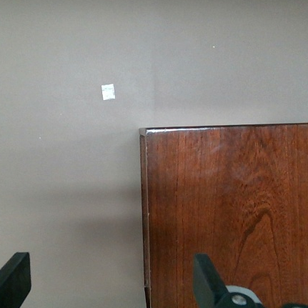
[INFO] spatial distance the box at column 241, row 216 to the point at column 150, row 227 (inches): 4.8
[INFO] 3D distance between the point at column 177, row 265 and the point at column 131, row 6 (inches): 18.7
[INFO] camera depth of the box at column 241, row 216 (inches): 14.9
